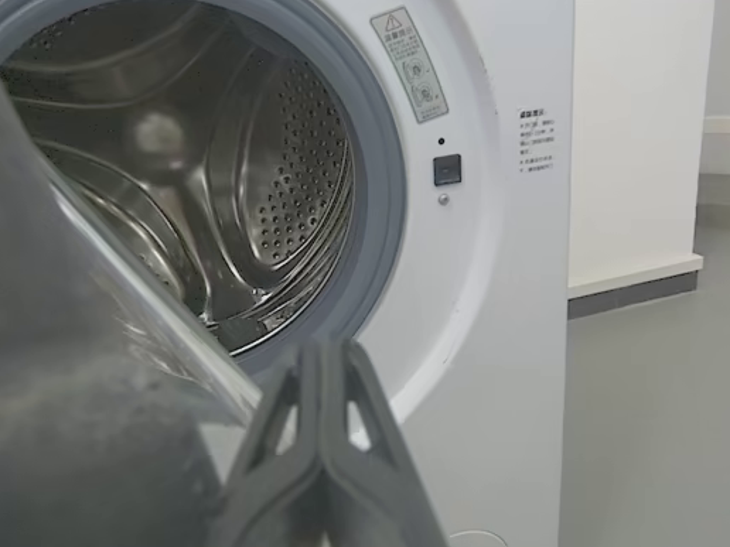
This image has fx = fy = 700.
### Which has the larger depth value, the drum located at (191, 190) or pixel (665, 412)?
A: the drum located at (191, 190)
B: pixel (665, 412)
B: pixel (665, 412)

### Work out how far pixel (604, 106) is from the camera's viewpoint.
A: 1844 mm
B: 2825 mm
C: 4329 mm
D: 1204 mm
D: 1204 mm

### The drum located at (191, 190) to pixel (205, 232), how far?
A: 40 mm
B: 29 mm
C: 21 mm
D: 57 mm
D: 57 mm

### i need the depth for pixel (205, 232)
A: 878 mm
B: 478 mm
A: 878 mm

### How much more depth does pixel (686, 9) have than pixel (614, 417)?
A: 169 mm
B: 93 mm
A: 169 mm

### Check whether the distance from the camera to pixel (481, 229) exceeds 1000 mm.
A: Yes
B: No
B: No

